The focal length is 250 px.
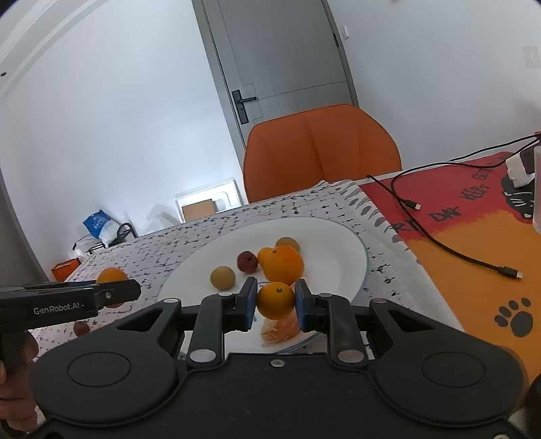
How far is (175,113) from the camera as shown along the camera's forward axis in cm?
151.1

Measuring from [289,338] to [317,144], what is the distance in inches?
26.63

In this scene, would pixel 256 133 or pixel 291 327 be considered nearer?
pixel 291 327

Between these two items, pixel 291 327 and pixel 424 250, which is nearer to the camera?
pixel 291 327

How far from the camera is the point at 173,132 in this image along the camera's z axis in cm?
156.4

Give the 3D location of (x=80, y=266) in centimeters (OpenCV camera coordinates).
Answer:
(-49.3, 10.9, 48.6)

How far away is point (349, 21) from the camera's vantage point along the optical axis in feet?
3.574

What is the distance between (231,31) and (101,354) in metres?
1.808

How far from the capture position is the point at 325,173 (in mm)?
763

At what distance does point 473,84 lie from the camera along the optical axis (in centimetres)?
49.3

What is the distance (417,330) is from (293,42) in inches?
69.37

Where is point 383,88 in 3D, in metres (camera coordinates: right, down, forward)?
(0.551, -0.700, 1.103)

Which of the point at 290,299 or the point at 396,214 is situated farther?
the point at 396,214

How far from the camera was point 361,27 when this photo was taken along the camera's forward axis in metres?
0.997

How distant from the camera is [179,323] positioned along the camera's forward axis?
83 millimetres

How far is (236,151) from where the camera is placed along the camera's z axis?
1.622 metres

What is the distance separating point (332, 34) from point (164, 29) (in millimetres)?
1169

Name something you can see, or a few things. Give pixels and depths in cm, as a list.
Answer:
- small orange (275, 299): 11.4 cm
- plate (331, 243): 25.6 cm
- small dark red fruit (81, 327): 23.5 cm
